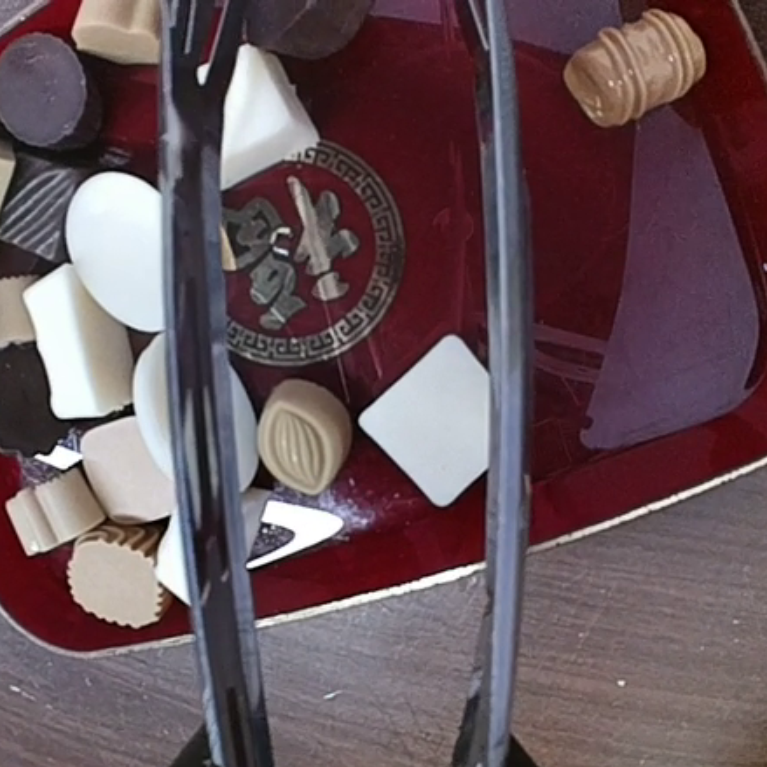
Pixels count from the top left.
- Suppose the chocolate @ column 48, row 100 gets flicked horizontally so it leaves the picture as soon as possible. Does it go left or right?
- left
- If this photo were flipped top-to-bottom, on which side of centre would the chocolate @ column 48, row 100 be: right or left?
- left
